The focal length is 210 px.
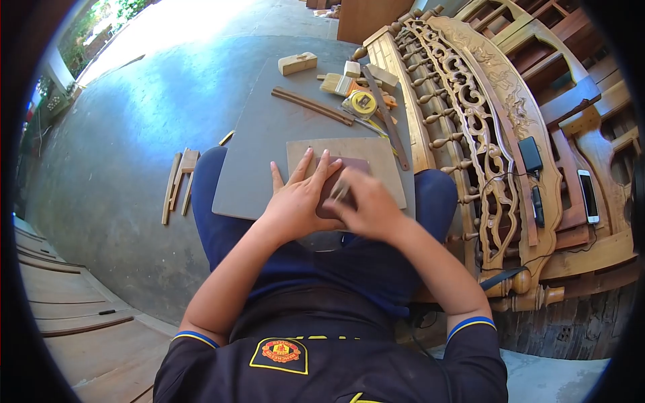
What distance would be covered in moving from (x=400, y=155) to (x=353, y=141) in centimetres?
11.4

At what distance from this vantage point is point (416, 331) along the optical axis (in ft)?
2.442

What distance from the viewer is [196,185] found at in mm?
400

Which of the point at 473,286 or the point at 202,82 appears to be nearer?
the point at 473,286

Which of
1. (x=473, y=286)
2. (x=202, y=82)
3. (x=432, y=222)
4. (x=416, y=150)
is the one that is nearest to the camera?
(x=473, y=286)

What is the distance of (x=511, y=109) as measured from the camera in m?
0.412

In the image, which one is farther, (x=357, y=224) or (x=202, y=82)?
(x=202, y=82)

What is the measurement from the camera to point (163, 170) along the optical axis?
2.460ft

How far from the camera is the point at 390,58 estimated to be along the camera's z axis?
0.834 meters

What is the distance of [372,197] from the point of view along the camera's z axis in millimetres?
290

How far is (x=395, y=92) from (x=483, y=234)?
46.2 centimetres

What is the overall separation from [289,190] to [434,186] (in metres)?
0.325

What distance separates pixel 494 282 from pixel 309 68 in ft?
2.463

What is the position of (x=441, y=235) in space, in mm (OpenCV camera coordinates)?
(245, 67, 411)

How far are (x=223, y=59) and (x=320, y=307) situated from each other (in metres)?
1.537

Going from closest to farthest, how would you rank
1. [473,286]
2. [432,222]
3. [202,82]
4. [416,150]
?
[473,286], [432,222], [416,150], [202,82]

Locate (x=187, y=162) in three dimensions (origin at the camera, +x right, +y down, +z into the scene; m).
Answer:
(-0.654, -0.198, 0.758)

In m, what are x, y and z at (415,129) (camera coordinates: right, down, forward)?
(0.307, -0.282, 0.681)

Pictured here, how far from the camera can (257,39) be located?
1.099m

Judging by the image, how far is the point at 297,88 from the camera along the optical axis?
436 mm

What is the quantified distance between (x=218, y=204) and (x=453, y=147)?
2.483 feet

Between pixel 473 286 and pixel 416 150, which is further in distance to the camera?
pixel 416 150

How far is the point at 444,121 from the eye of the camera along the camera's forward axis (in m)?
0.682
